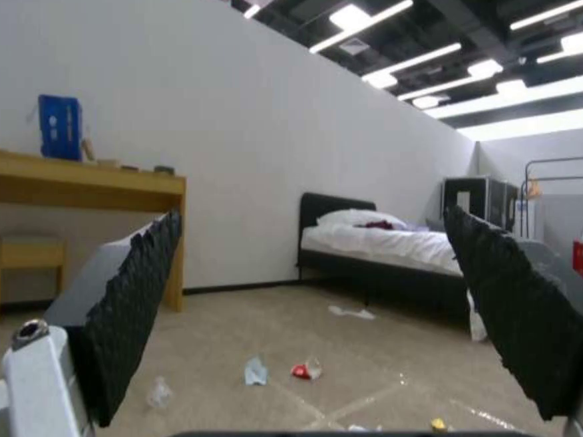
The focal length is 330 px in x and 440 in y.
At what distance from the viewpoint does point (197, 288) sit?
3013 mm

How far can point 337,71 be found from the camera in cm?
414.0

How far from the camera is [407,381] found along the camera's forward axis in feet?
5.317

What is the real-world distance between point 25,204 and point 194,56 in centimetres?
159.6

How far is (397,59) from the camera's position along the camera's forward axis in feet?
23.436

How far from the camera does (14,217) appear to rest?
2179mm

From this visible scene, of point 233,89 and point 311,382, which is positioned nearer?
point 311,382

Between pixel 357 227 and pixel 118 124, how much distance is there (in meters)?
2.286

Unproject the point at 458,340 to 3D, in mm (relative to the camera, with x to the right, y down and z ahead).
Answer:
(1178, 643, 2282)

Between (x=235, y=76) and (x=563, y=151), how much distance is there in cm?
577.6

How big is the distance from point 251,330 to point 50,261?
1366 millimetres

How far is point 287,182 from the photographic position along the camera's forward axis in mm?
3683

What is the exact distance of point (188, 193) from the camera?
294.6 centimetres

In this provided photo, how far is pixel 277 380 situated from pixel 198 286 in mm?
1674

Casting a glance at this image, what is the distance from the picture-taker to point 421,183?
552.0cm

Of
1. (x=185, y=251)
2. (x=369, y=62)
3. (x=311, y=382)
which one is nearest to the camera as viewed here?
(x=311, y=382)

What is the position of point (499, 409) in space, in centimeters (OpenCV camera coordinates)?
(91.2, 62.9, 141.9)

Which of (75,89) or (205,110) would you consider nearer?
(75,89)

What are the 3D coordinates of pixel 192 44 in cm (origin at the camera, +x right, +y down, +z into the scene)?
(-90.0, -119.3, 295.0)

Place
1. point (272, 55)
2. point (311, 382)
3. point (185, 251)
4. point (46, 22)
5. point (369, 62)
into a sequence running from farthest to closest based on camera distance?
point (369, 62) → point (272, 55) → point (185, 251) → point (46, 22) → point (311, 382)

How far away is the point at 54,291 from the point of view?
231.4cm

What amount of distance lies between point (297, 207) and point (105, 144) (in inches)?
79.24

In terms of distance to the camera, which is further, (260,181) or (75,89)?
(260,181)
